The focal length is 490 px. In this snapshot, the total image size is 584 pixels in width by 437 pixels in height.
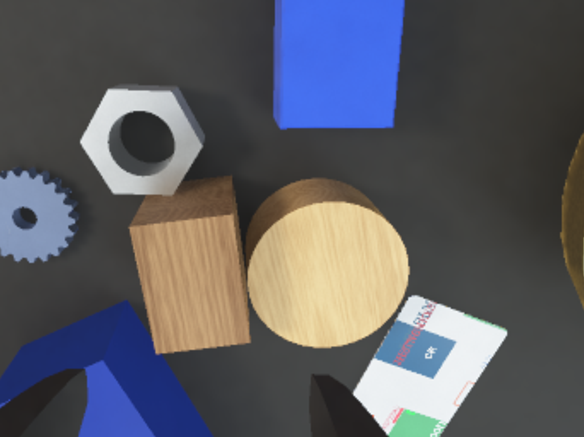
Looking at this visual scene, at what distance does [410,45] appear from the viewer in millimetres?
192

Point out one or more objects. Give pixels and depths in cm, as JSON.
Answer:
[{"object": "nut", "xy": [116, 156], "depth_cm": 17.9}, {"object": "gear", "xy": [14, 227], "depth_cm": 19.1}, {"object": "cylinder", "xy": [323, 263], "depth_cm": 18.6}, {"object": "block", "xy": [192, 267], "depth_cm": 16.2}, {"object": "card", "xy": [426, 371], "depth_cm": 24.7}]

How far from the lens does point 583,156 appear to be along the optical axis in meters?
0.175

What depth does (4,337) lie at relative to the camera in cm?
21.5

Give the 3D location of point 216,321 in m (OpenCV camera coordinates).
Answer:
(-0.027, 0.036, 0.170)

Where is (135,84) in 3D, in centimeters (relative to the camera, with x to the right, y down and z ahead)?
(-6.1, -5.3, 18.4)

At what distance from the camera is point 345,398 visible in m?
0.088

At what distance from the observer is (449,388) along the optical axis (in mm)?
253

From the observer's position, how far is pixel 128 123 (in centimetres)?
18.9

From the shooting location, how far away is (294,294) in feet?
0.621

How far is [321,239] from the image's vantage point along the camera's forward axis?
0.182 meters
